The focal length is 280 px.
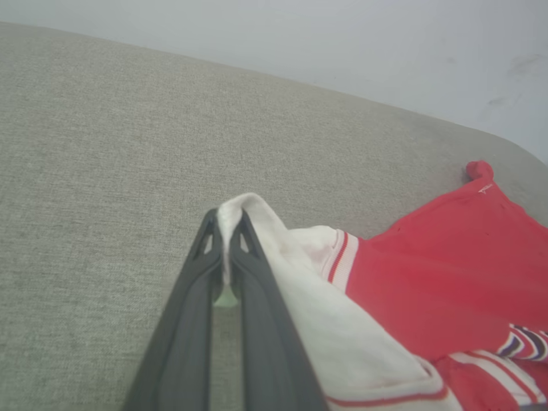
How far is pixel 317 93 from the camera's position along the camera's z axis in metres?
0.41

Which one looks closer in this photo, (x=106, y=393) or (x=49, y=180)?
(x=106, y=393)

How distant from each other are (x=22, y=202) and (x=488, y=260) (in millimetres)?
366

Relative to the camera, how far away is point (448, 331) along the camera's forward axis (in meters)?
0.20

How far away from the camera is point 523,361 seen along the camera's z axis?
8.04 inches

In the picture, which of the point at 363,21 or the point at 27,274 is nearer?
the point at 27,274

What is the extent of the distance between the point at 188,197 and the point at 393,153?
0.846 feet

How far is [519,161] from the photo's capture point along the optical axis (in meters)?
0.52

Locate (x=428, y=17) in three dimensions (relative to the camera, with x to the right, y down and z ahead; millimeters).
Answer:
(304, -369, 564)

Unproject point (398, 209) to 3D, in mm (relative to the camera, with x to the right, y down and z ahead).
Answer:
(114, 4, 275)

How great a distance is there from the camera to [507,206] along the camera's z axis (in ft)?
1.14

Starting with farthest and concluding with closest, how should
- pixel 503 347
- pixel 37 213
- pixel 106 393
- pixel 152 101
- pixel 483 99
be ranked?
pixel 483 99 > pixel 152 101 > pixel 503 347 > pixel 37 213 > pixel 106 393

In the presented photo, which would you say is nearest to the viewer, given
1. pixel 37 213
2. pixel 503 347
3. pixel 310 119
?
pixel 37 213

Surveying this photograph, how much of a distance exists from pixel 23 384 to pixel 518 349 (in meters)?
0.30

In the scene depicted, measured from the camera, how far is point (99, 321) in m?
0.13

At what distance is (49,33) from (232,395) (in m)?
0.44

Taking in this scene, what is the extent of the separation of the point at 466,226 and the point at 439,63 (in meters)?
0.52

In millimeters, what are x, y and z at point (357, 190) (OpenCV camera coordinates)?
(76, -14, 271)

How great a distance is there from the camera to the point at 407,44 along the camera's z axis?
59.6 cm

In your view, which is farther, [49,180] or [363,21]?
[363,21]

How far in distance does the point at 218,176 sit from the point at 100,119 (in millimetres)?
114

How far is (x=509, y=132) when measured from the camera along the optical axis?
0.84 metres

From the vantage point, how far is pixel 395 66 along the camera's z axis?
24.71 inches
